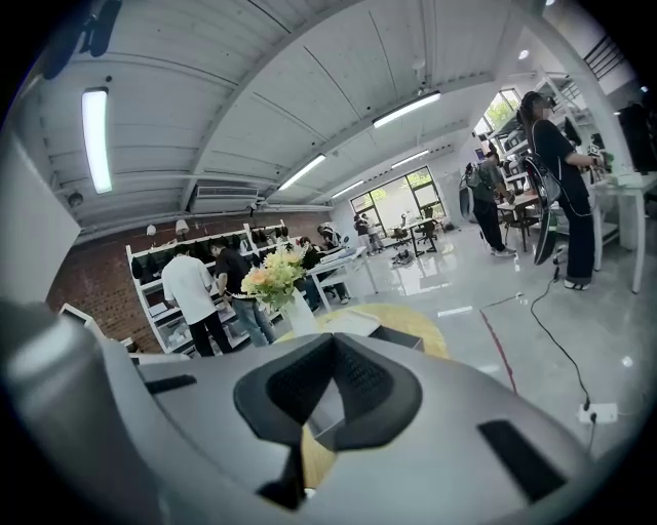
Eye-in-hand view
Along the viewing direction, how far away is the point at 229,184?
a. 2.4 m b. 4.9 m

a. 2.4 m

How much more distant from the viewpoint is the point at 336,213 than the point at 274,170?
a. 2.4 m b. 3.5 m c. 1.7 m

a. 2.4 m

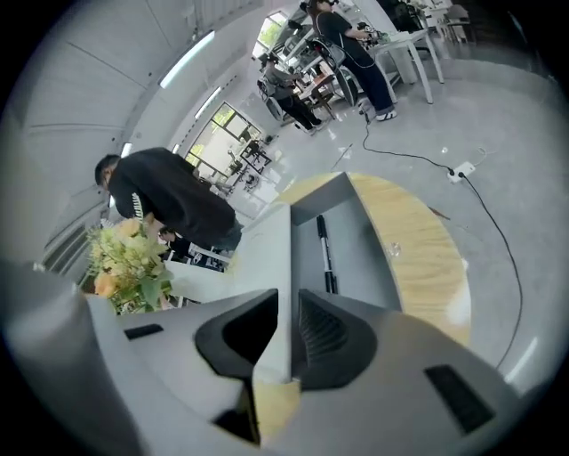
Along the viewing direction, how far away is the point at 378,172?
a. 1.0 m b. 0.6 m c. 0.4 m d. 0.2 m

a. 1.0 m

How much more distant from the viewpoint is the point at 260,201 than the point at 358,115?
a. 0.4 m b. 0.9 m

b. 0.9 m

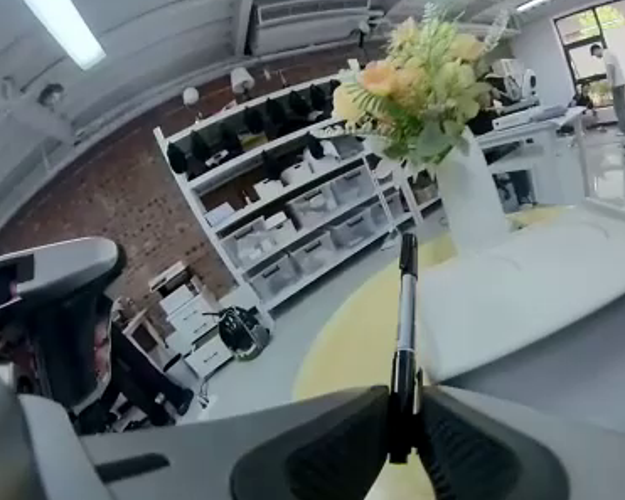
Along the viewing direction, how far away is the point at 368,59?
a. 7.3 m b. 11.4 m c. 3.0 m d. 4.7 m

c. 3.0 m

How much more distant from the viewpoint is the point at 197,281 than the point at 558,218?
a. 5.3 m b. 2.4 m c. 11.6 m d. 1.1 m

b. 2.4 m

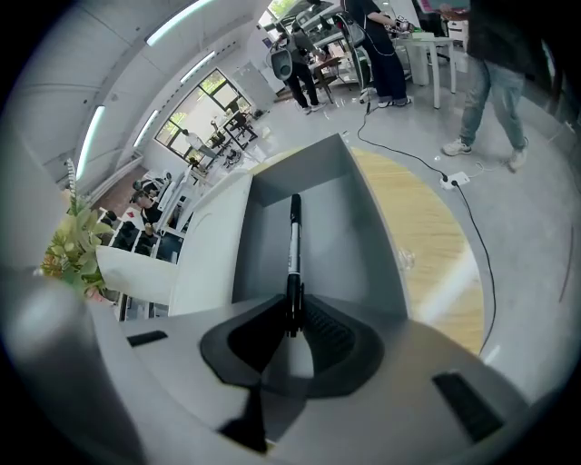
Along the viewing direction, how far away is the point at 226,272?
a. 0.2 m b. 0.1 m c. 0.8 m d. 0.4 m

b. 0.1 m

